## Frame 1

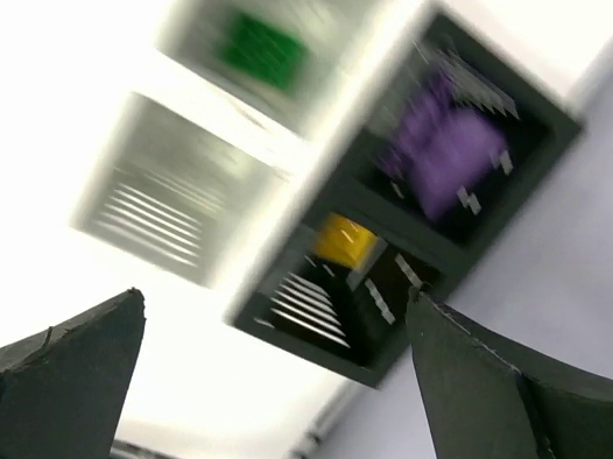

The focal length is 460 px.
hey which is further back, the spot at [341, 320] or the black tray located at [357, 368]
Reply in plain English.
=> Of the spot at [341, 320] and the black tray located at [357, 368], the more remote from the camera is the spot at [341, 320].
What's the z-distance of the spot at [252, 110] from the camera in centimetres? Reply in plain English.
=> The spot at [252, 110] lies at roughly 20.5 cm from the camera.
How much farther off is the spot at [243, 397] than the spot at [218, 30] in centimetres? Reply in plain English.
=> From the camera, the spot at [243, 397] is more distant than the spot at [218, 30] by 15.3 cm.
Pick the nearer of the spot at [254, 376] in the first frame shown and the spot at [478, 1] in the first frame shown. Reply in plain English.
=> Between the spot at [254, 376] in the first frame shown and the spot at [478, 1] in the first frame shown, the one more in the foreground is the spot at [478, 1] in the first frame shown.
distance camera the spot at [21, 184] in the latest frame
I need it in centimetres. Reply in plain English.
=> By my estimate, the spot at [21, 184] in the latest frame is 32.4 cm from the camera.
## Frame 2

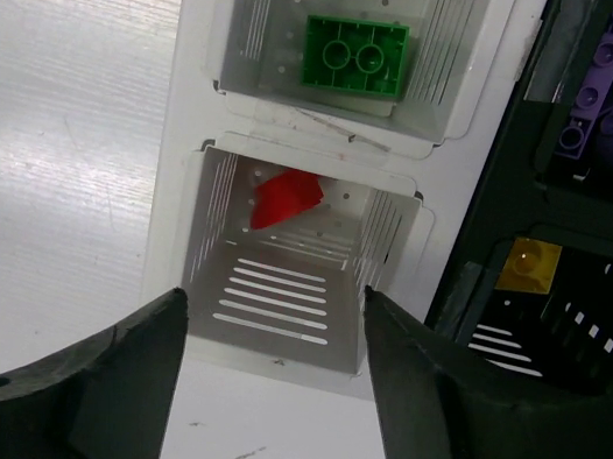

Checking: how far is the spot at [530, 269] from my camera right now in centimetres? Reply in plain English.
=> The scene depth at the spot at [530, 269] is 25.0 cm.
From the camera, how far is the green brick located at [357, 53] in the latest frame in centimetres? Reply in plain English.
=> The green brick located at [357, 53] in the latest frame lies at roughly 22.3 cm from the camera.
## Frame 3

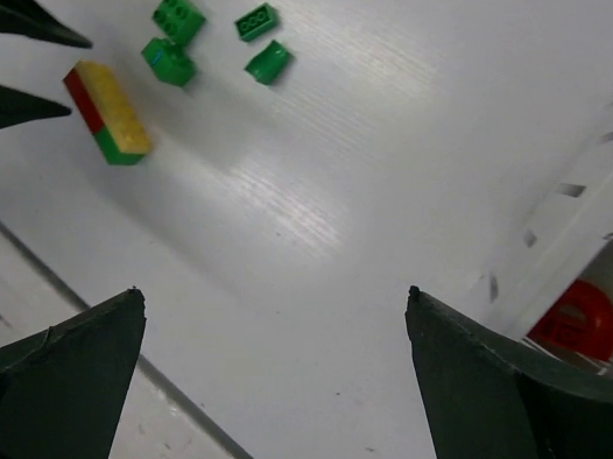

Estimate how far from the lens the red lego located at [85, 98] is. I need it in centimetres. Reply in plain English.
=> Relative to the camera, the red lego located at [85, 98] sits at a depth of 41.2 cm.
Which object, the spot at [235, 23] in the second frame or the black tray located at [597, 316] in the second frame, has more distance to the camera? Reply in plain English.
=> Of the spot at [235, 23] in the second frame and the black tray located at [597, 316] in the second frame, the more distant from the viewpoint is the black tray located at [597, 316] in the second frame.
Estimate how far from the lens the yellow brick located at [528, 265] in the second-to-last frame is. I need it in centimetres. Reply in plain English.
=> The depth of the yellow brick located at [528, 265] in the second-to-last frame is 24.9 cm.
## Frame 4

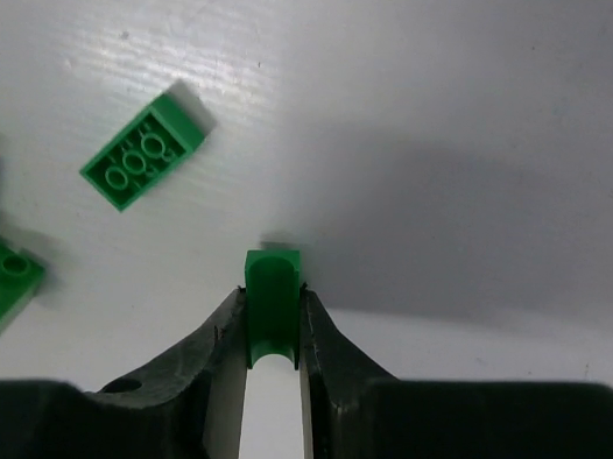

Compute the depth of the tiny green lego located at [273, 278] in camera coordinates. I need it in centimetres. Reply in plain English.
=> From where the picture was taken, the tiny green lego located at [273, 278] is about 13.4 cm away.
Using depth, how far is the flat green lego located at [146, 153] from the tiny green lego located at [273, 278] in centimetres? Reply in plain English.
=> Going straight from the flat green lego located at [146, 153] to the tiny green lego located at [273, 278] covers 5.0 cm.
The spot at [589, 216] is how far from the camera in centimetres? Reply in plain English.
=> Along the camera's viewing axis, the spot at [589, 216] is 12.3 cm out.
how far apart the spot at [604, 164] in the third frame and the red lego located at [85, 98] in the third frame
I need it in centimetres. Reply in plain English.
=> The straight-line distance between the spot at [604, 164] in the third frame and the red lego located at [85, 98] in the third frame is 40.2 cm.
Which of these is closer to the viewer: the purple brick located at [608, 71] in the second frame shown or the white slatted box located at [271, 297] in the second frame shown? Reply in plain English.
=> Comparing how far the purple brick located at [608, 71] in the second frame shown and the white slatted box located at [271, 297] in the second frame shown are from the camera, the nearer is the purple brick.
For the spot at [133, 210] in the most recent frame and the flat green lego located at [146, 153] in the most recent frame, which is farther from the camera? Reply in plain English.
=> Between the spot at [133, 210] in the most recent frame and the flat green lego located at [146, 153] in the most recent frame, the greater distance from the camera belongs to the spot at [133, 210] in the most recent frame.
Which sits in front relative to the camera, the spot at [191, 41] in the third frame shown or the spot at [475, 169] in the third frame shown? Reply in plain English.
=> Checking the spot at [191, 41] in the third frame shown against the spot at [475, 169] in the third frame shown, the one with less depth is the spot at [475, 169] in the third frame shown.
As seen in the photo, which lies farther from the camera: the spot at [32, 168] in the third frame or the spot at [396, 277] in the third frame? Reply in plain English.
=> As for the spot at [32, 168] in the third frame and the spot at [396, 277] in the third frame, the farther away is the spot at [32, 168] in the third frame.
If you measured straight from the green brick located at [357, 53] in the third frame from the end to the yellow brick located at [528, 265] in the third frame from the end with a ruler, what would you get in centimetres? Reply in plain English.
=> In the real scene, the green brick located at [357, 53] in the third frame from the end and the yellow brick located at [528, 265] in the third frame from the end are separated by 14.4 cm, point to point.
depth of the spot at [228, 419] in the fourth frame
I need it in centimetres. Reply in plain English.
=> The camera's distance to the spot at [228, 419] in the fourth frame comes out to 5.9 cm.
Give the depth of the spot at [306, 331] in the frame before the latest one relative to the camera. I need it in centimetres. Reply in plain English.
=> The spot at [306, 331] in the frame before the latest one appears at a camera distance of 38.7 cm.
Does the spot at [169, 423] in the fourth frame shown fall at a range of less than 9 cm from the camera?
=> Yep.
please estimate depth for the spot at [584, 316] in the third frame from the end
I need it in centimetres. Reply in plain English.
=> Along the camera's viewing axis, the spot at [584, 316] in the third frame from the end is 23.2 cm out.
